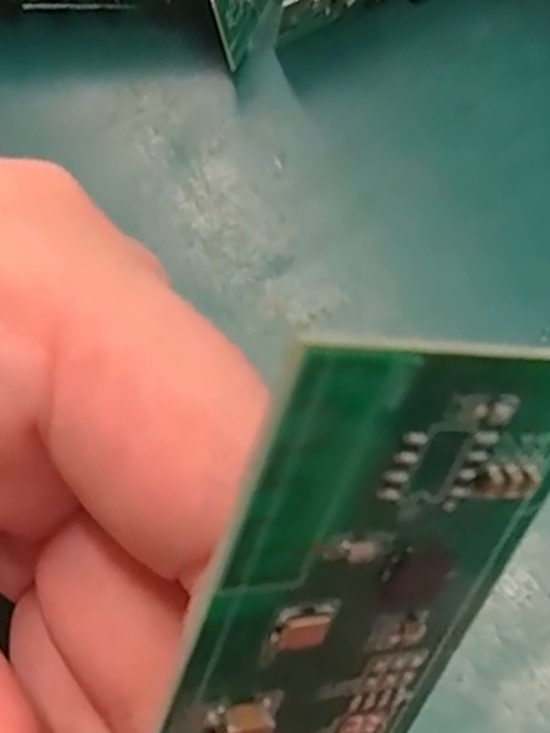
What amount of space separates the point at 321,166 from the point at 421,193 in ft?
0.077

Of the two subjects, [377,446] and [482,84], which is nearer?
[377,446]

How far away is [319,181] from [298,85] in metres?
0.026

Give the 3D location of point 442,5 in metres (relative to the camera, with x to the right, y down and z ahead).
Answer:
(0.041, -0.088, 0.196)

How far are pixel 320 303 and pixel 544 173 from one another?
59 millimetres

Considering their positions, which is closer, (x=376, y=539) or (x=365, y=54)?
(x=376, y=539)

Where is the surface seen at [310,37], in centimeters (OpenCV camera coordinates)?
(0.8, -7.9, 19.3)

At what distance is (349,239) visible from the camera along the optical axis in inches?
7.13

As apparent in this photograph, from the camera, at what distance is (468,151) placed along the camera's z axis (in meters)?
0.185

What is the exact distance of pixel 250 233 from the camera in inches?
7.19

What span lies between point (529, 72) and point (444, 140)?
0.027m

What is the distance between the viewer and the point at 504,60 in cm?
19.1

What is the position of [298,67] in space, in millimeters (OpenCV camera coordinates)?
(5, -72, 193)

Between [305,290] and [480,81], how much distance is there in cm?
6.6

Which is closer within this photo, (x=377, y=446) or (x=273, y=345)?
(x=377, y=446)

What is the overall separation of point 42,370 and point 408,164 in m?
0.136

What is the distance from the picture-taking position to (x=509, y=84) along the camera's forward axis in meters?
0.189

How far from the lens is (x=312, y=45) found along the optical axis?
19.3cm

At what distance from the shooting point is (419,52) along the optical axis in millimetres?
193

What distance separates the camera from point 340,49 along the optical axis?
0.632ft

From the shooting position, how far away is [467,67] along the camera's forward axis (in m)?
0.191
